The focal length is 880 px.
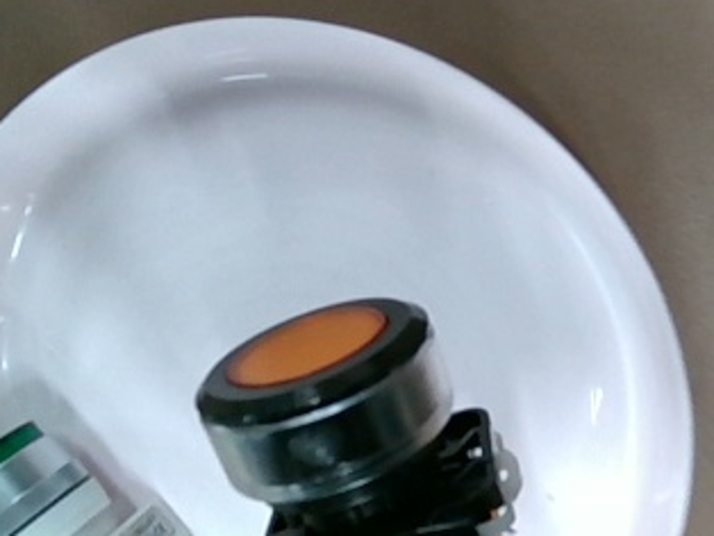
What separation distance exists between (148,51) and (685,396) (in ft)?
0.442

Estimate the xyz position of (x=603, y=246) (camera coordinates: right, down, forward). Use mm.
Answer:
(52, -5, 183)

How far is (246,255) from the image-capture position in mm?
214

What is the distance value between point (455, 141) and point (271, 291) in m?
0.058

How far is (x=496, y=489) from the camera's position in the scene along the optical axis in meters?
0.126

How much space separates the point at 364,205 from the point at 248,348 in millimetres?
66

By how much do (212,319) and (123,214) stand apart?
0.032 meters

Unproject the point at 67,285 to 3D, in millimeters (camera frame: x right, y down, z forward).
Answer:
(-70, 4, 228)

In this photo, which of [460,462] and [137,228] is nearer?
[460,462]

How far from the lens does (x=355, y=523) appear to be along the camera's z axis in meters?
0.126

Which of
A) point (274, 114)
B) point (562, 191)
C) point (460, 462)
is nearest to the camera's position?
point (460, 462)

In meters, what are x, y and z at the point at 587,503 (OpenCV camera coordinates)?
(0.055, 0.056, 0.203)

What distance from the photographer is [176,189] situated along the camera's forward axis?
21.5 centimetres

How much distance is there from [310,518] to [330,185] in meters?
0.095

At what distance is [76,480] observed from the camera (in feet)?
0.728

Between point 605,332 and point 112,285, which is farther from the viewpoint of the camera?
point 112,285

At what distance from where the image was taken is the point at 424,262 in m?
0.203

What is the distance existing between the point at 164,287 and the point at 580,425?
0.105 m

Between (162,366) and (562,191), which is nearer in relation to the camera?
(562,191)

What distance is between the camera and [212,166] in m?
0.212

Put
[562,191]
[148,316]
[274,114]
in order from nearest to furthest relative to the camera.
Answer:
[562,191] → [274,114] → [148,316]

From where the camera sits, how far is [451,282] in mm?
202

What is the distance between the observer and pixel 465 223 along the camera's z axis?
0.198m
